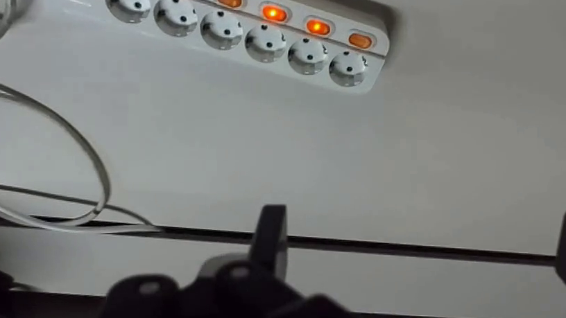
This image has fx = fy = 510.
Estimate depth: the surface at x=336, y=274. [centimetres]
Approx. 76.2cm
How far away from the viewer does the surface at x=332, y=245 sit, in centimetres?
Approx. 72.8cm
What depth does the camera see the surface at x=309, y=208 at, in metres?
Approx. 0.679m
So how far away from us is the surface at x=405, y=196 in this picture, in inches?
Approx. 25.8in
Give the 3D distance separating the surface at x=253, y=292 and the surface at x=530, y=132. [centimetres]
Approx. 56.4cm
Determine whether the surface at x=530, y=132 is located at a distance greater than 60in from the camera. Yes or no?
No
